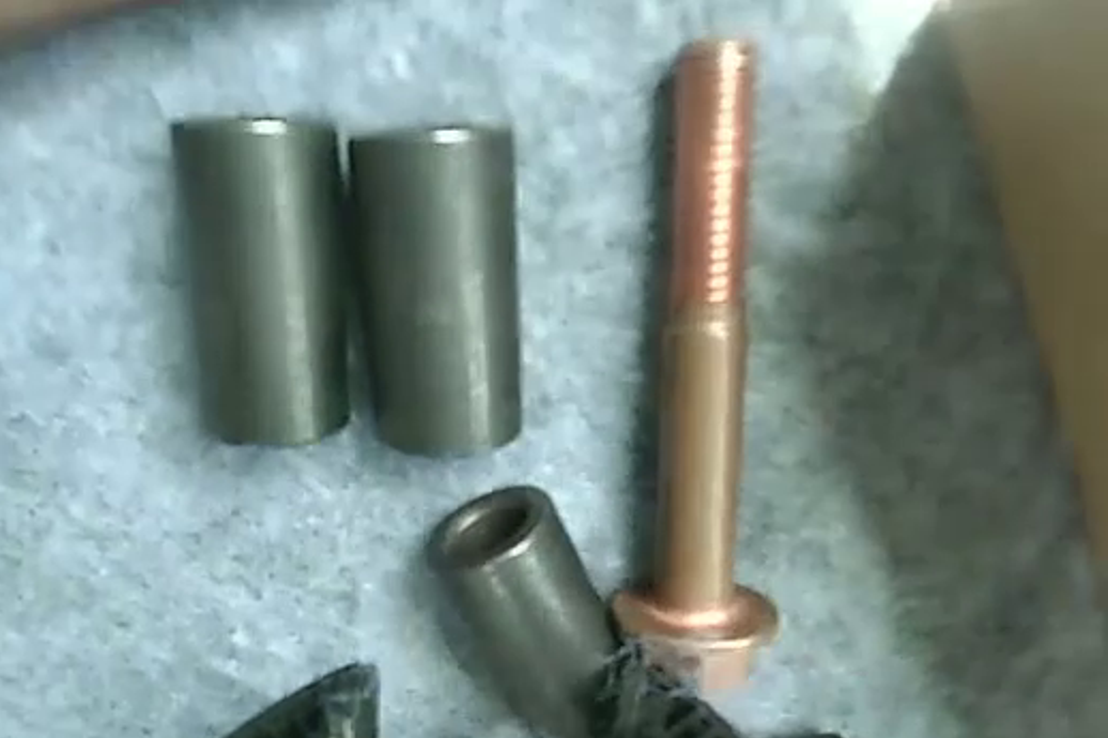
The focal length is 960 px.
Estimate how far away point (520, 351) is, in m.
0.11
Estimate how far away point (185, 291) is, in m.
0.12
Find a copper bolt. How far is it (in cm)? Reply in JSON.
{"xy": [691, 610], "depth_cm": 12.1}
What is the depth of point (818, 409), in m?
0.12
